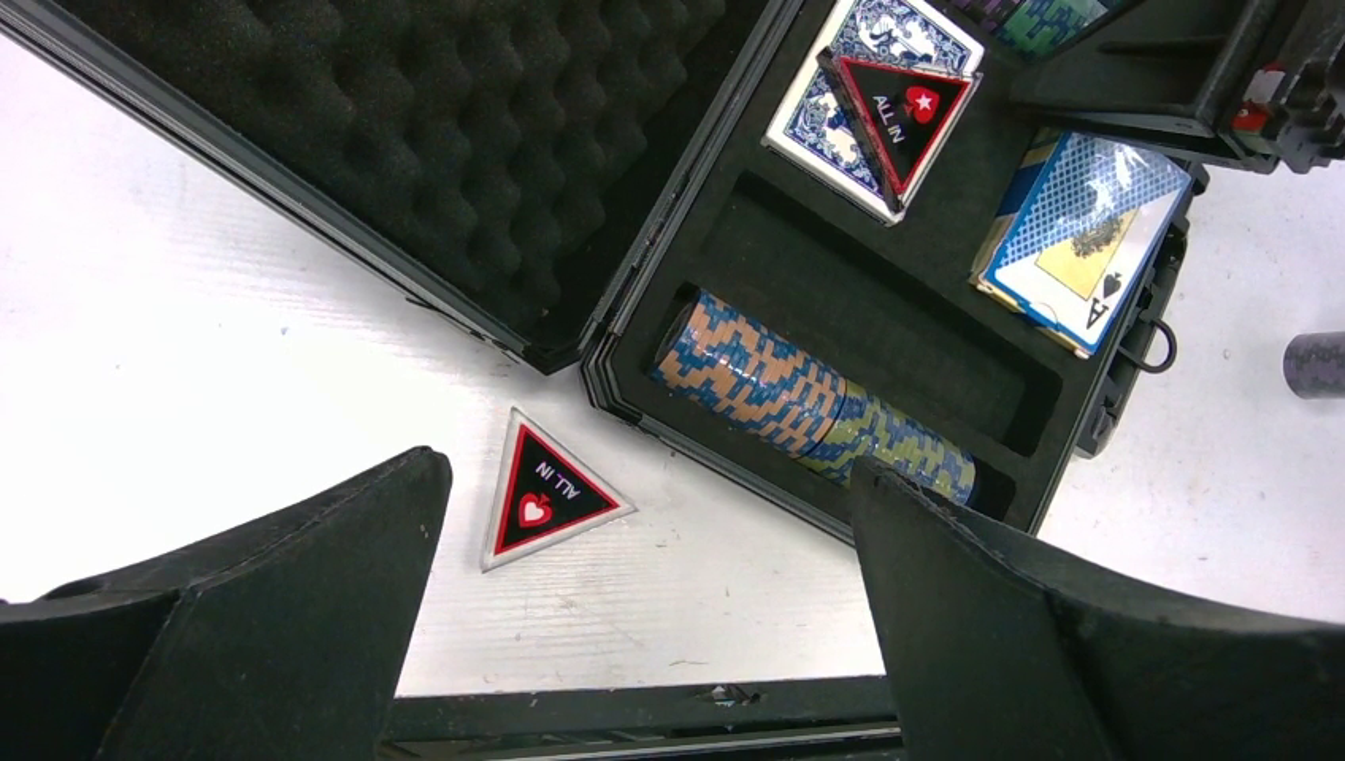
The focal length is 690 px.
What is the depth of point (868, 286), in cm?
31.1
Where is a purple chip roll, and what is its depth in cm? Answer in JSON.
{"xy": [1314, 355], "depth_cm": 40.0}
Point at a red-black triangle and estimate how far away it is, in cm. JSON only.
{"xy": [557, 500], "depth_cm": 30.1}
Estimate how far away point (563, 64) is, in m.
0.231
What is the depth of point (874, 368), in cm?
28.9
